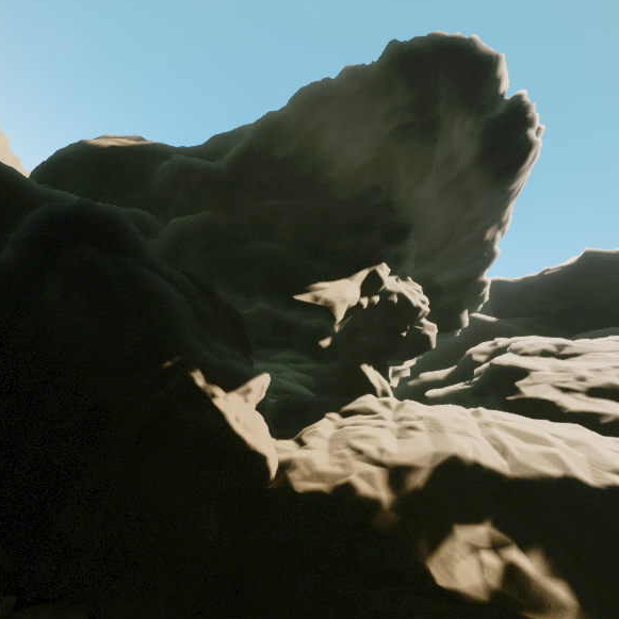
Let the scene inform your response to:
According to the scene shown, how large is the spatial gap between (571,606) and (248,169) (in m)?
21.9

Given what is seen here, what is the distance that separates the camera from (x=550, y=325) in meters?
40.4

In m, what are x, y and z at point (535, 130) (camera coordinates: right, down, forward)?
(16.85, -13.38, 24.95)

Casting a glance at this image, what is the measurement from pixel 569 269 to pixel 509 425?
41.2 metres

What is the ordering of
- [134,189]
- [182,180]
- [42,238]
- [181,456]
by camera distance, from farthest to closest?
[134,189] → [182,180] → [181,456] → [42,238]

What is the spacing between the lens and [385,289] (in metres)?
16.1

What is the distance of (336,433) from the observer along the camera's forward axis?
11.3 metres

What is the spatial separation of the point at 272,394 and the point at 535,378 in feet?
53.0

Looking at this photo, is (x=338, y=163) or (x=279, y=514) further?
(x=338, y=163)

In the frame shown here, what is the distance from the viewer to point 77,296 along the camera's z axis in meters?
7.77

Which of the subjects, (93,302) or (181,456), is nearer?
(93,302)

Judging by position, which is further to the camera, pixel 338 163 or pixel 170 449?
pixel 338 163

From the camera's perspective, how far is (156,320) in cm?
857

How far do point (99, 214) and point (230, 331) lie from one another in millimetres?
6064

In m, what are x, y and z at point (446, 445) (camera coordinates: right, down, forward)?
(3.86, 3.82, 9.65)

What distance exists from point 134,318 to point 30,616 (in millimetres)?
7126

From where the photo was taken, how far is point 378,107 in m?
19.3

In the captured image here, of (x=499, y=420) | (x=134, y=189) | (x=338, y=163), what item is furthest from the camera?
(x=134, y=189)

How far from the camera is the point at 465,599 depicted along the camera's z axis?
697 centimetres

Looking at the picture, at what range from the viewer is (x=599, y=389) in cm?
1418

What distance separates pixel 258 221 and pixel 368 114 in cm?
952

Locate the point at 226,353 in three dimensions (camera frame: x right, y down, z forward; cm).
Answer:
(-263, 137, 1084)

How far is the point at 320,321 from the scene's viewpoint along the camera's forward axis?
1309 cm
